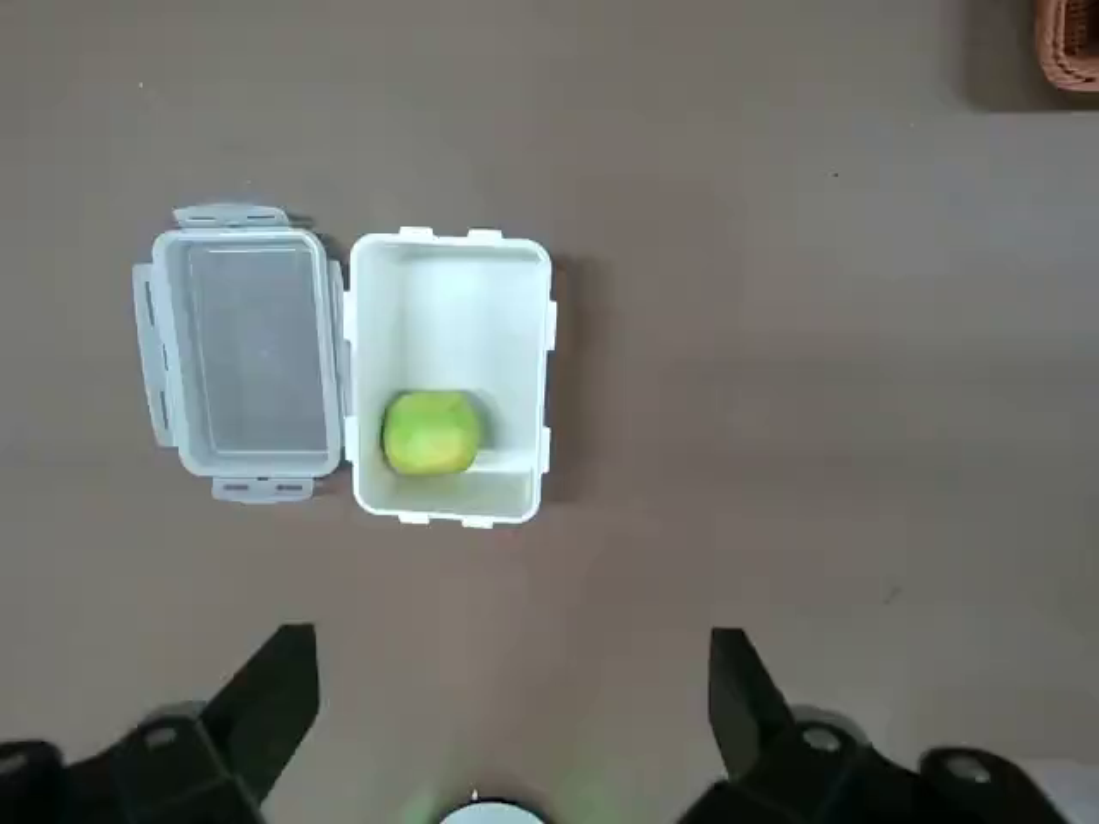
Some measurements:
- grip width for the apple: 7.9 centimeters
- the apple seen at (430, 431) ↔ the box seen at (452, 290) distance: 13.5 centimeters
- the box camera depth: 59.1 centimeters
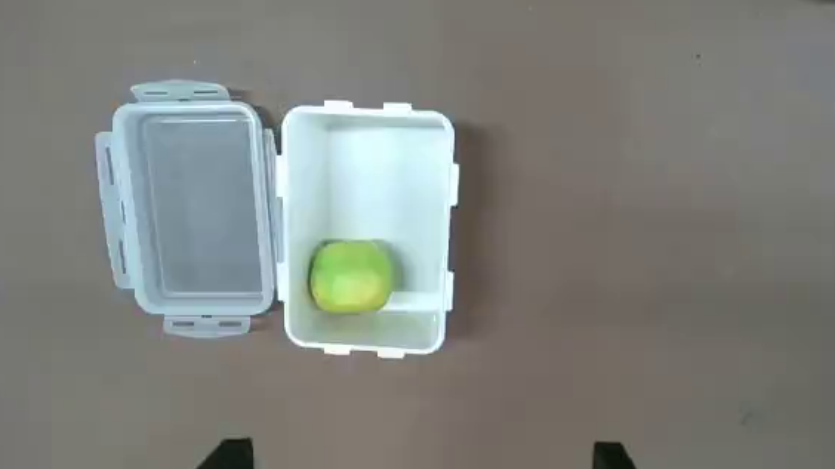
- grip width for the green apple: 8.5 centimeters
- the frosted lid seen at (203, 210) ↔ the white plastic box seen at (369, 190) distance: 18.3 centimeters
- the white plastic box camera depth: 60.2 centimeters
